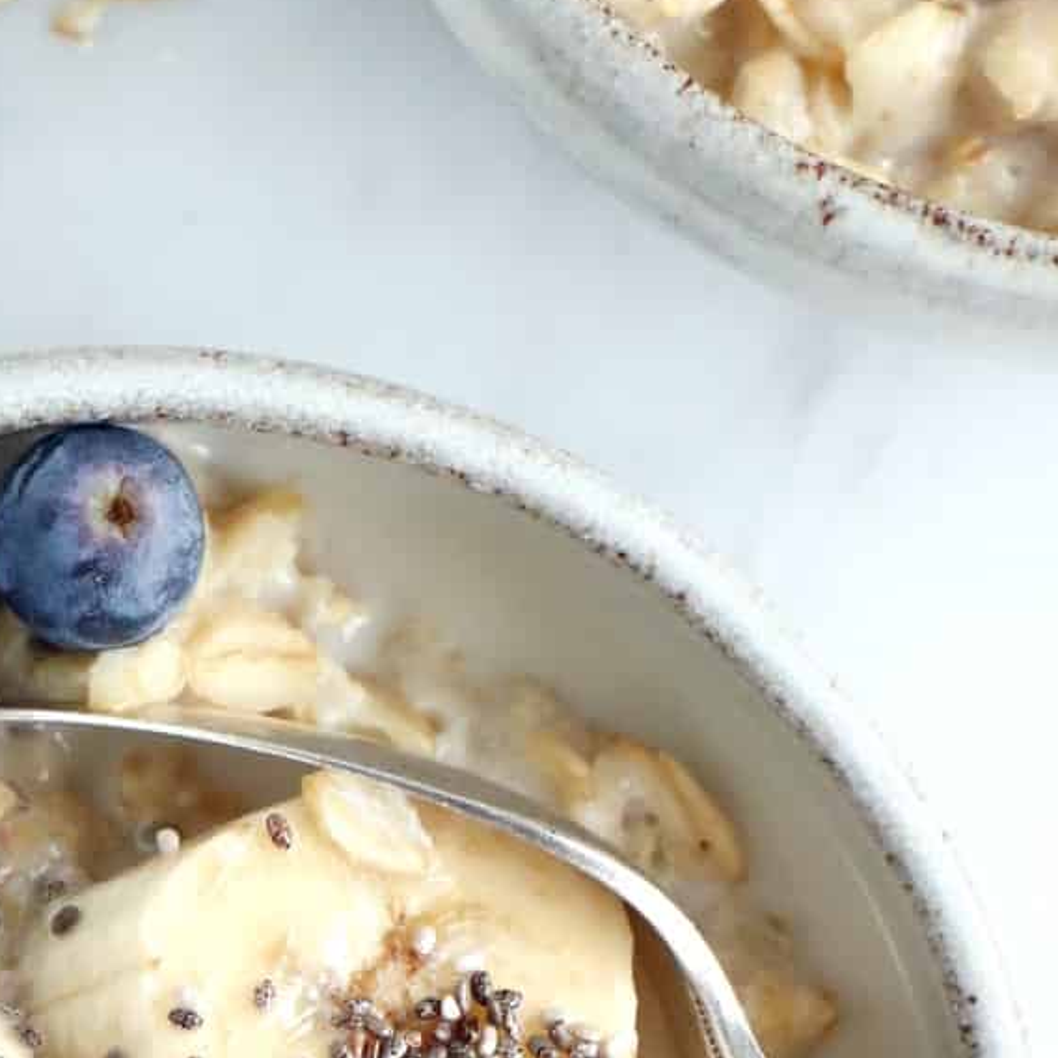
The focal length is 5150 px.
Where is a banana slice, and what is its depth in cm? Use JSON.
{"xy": [347, 1010], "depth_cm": 38.4}
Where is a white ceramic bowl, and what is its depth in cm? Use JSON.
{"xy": [498, 608], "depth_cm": 40.5}
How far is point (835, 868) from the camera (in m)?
0.401
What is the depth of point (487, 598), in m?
0.404
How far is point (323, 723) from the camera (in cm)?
39.8
